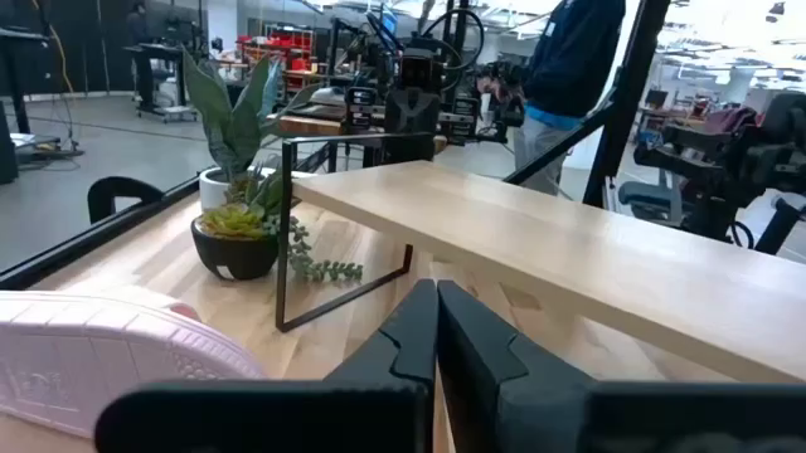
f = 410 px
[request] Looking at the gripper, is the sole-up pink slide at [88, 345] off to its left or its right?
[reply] I'm going with left.
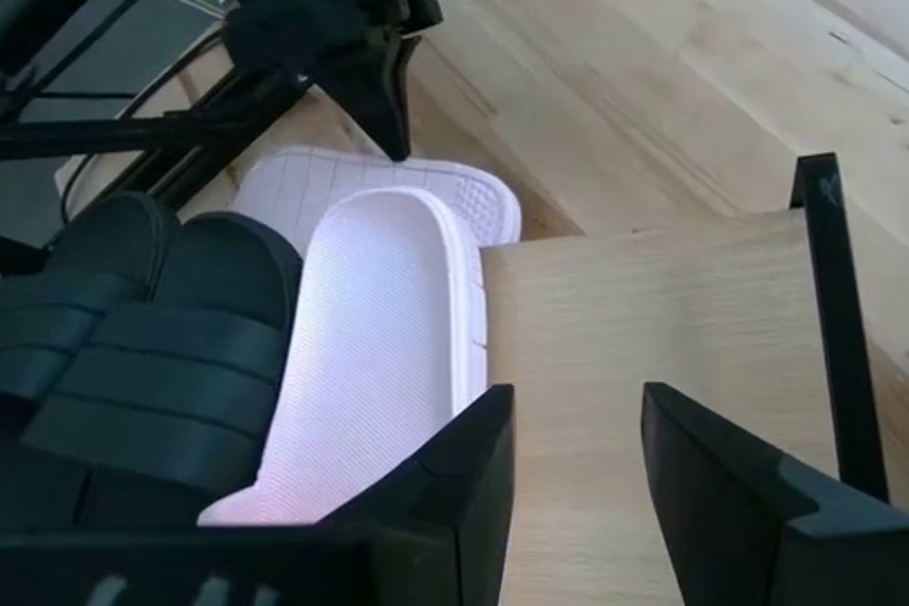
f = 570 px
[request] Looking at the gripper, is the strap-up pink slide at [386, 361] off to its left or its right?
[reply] I'm going with left.
